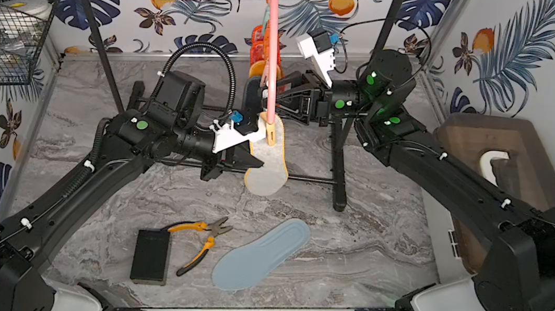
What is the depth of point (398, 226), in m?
0.901
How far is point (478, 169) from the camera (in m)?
0.761
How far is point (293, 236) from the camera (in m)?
0.881
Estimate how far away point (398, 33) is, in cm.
120.3
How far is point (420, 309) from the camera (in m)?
0.640
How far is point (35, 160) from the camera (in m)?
1.012
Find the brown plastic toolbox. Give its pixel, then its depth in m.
(512, 154), 0.819 m
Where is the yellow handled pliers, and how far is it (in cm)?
(216, 228), 88.4 cm
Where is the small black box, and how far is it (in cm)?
(150, 252), 82.6 cm
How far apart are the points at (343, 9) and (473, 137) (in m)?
0.489
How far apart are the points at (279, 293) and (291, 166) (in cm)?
30.4
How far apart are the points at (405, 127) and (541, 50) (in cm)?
47.3
